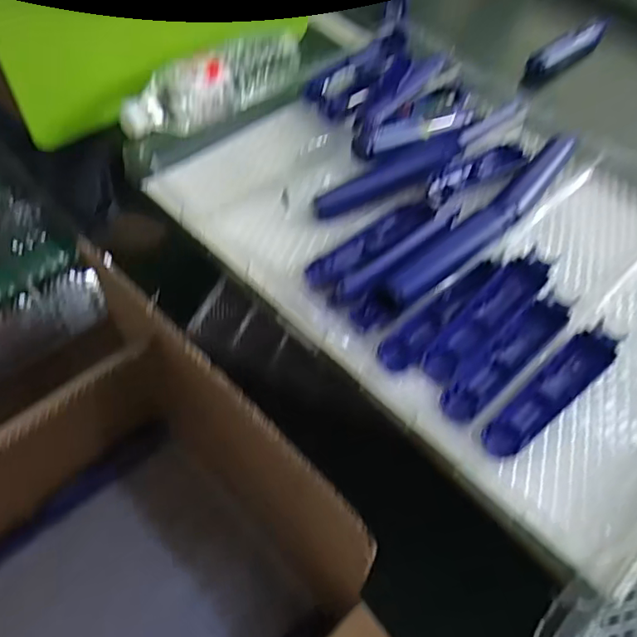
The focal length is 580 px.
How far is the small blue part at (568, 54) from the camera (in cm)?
82.9
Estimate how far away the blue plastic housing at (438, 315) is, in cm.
50.8
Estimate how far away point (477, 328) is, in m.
0.503
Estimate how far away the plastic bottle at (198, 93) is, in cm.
66.8
